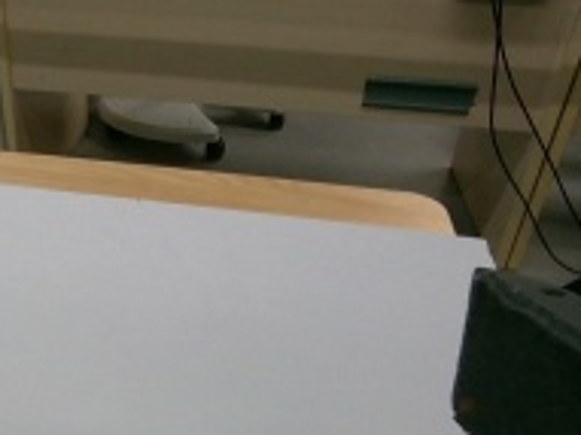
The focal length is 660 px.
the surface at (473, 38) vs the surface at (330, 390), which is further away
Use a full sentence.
Of the surface at (473, 38) and the surface at (330, 390), the one with the larger depth is the surface at (473, 38).
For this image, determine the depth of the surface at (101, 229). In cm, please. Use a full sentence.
From the viewpoint of this photo, the surface at (101, 229) is 35.8 centimetres away.
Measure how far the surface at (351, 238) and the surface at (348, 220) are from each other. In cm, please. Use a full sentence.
Measured in 3D, the distance from the surface at (351, 238) to the surface at (348, 220) is 5.7 centimetres.
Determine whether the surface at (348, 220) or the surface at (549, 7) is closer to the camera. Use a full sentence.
Comparing how far the surface at (348, 220) and the surface at (549, 7) are from the camera, the nearer is the surface at (348, 220).
